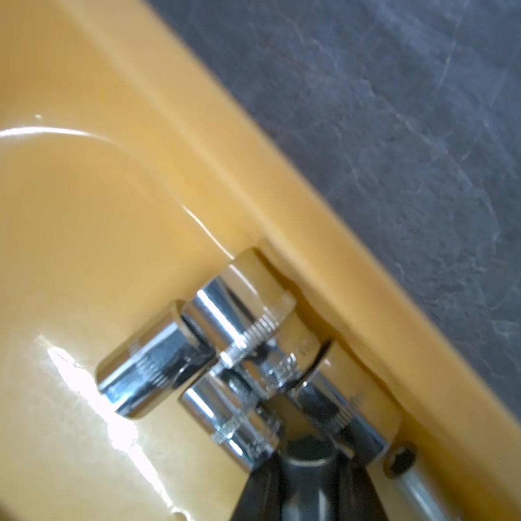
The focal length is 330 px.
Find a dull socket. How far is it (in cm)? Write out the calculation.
Position in the image: (307, 503)
Edges: (282, 505), (338, 505)
Span in the image = 338 - 282 = 56 px
Real span ≈ 1.3 cm
Depth = focal length * real span / span in the image = 330 * 1.3 / 56 = 7.7 cm
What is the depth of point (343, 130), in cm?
9.5
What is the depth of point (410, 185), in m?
0.10
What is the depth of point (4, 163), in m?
0.09
